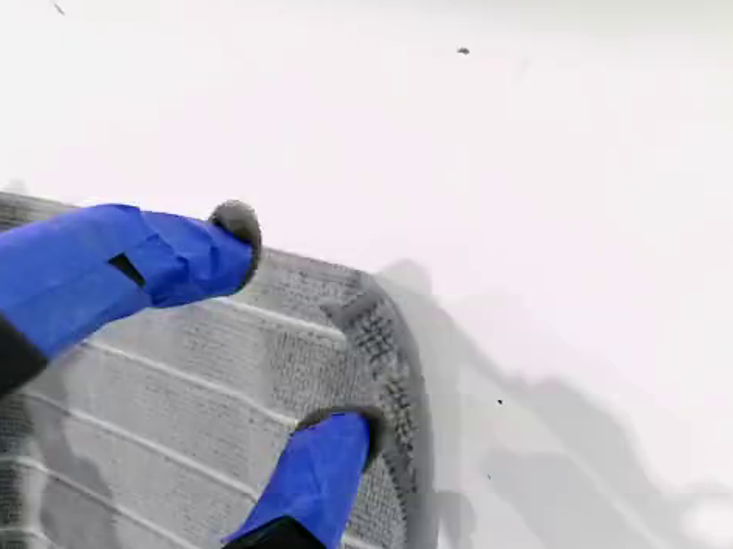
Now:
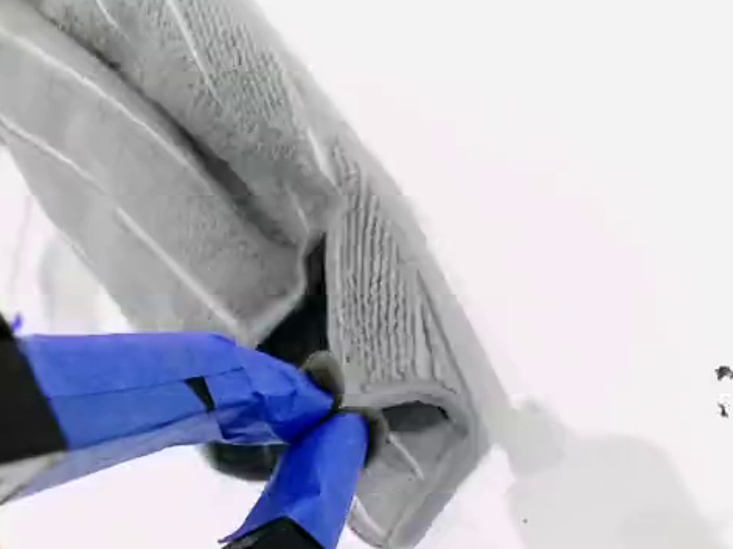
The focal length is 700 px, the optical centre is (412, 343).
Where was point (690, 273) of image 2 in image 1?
out of view
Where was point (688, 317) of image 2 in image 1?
out of view
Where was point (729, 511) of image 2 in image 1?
out of view
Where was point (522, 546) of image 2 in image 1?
out of view
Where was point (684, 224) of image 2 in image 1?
out of view
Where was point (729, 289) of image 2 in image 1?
out of view
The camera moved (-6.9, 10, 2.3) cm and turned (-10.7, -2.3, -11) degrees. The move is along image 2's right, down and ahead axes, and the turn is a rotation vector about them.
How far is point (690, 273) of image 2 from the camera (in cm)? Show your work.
In image 1: out of view, so can't triangulate
Depth ≈ 16.0 cm
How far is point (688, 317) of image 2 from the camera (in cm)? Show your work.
In image 1: out of view, so can't triangulate
Depth ≈ 16.2 cm
